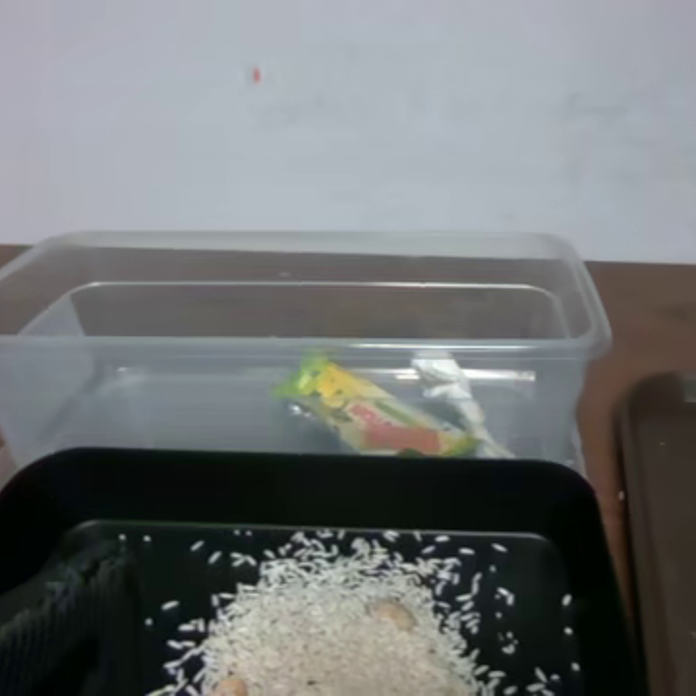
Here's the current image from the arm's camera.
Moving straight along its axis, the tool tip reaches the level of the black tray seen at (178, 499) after 17.8 cm.
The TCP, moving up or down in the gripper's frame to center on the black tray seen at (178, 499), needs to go 13.4 cm down.
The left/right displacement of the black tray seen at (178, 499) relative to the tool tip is 12.5 cm left.
